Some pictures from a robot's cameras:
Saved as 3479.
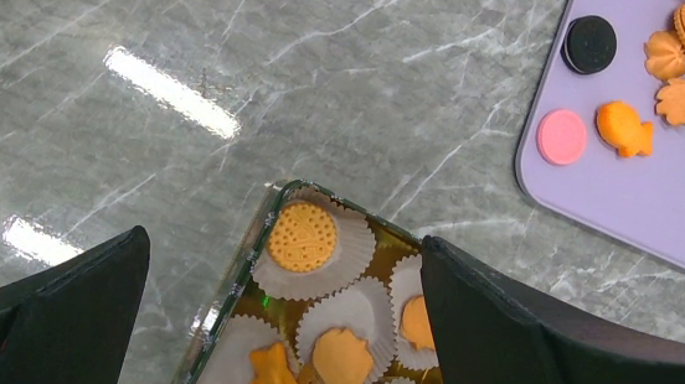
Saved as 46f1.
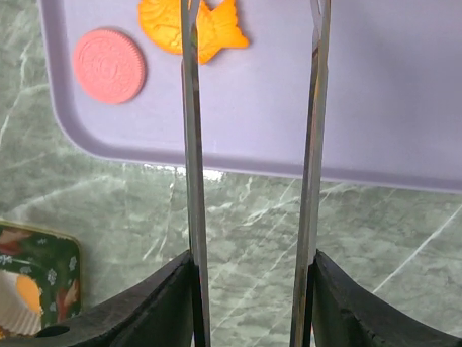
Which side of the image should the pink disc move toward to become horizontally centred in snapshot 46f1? Right
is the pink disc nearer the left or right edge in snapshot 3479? Right
